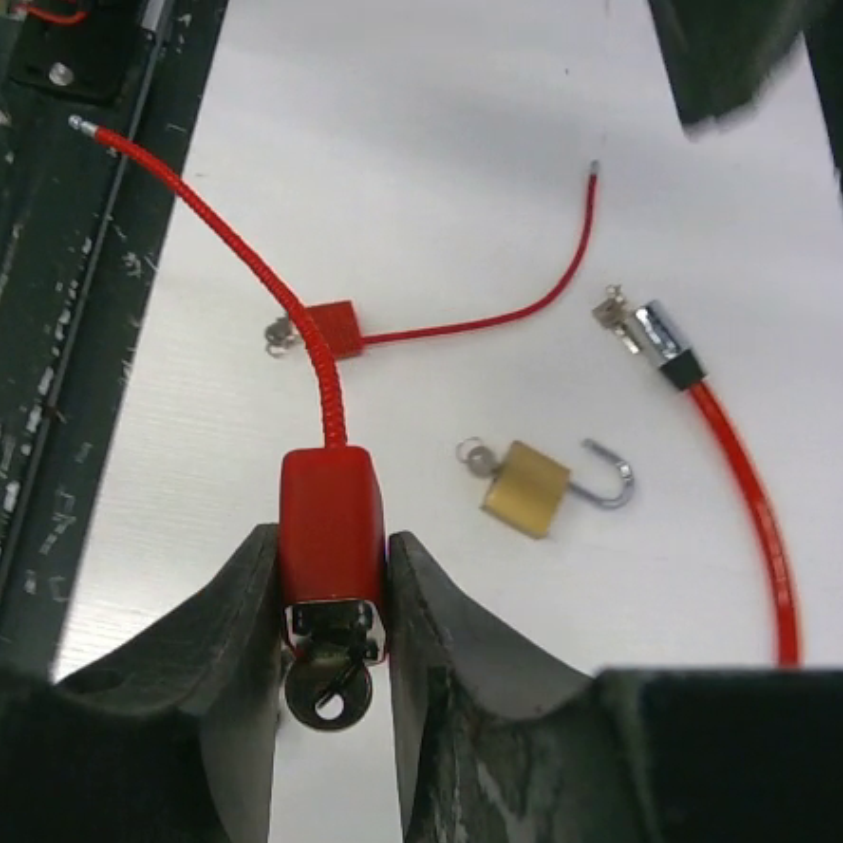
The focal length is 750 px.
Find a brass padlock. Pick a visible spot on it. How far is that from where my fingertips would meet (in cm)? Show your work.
Where the fingertips would meet: at (337, 549), depth ≈ 14.9 cm
Brass padlock: at (530, 485), depth ≈ 44.3 cm
Ahead = object depth - fingertip depth = 44.3 - 14.9 = 29.4 cm
Right of the fingertips ≈ 11.4 cm
Down from the fingertips ≈ -0.2 cm
Total distance = sqrt(ahead^2 + right^2 + down^2) = sqrt(29.4^2 + 11.4^2 + (-0.2)^2) = 31.5 cm
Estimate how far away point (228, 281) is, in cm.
46.9
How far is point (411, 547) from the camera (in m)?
0.13
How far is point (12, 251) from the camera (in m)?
0.45
